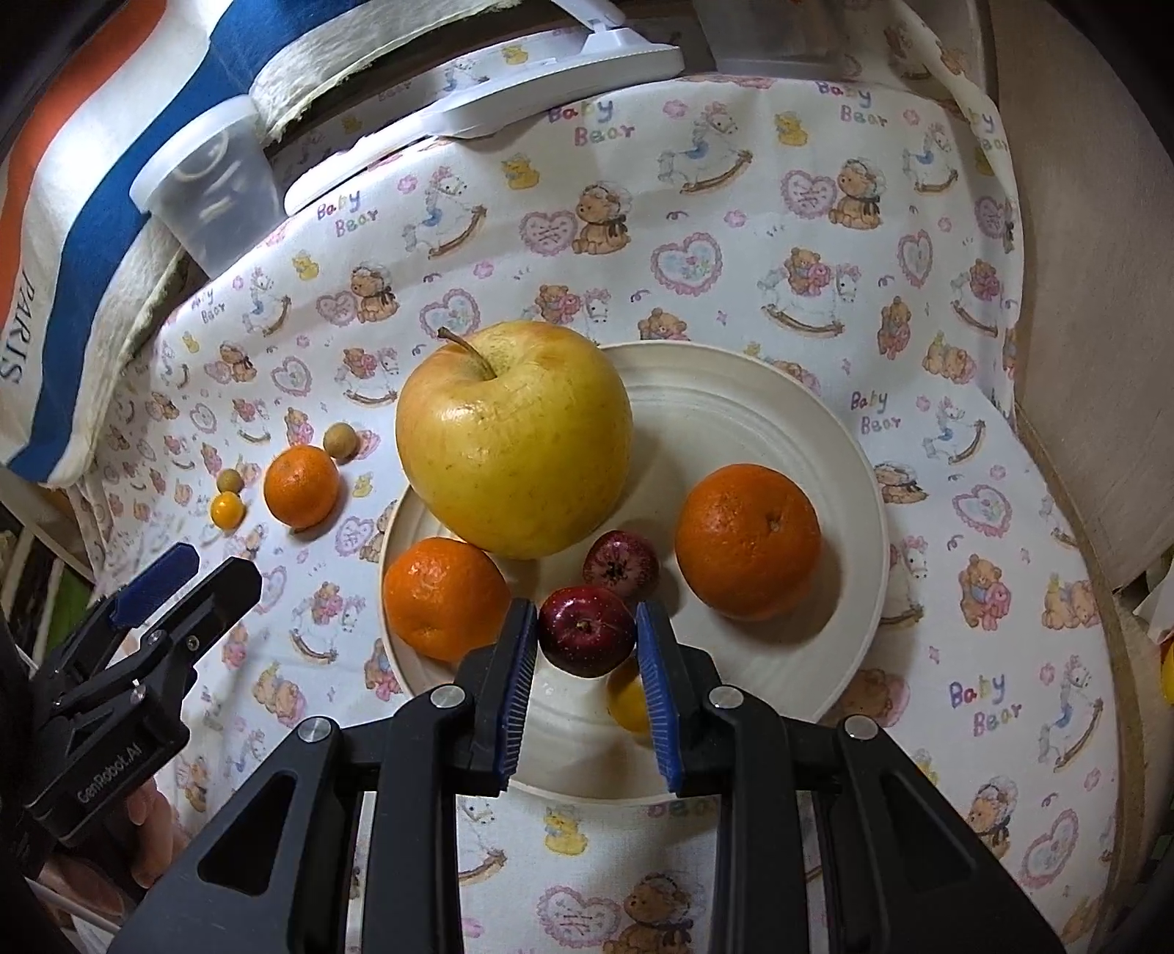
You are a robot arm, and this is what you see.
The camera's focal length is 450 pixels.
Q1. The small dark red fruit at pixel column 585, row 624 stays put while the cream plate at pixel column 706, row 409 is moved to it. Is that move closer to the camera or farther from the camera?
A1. closer

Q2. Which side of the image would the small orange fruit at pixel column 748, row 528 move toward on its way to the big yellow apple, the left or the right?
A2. left

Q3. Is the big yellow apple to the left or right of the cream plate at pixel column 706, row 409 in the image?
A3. left

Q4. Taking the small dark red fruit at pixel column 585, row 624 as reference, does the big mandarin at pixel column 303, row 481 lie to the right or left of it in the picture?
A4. left

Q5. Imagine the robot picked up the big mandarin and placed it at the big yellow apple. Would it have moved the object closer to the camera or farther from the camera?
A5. closer

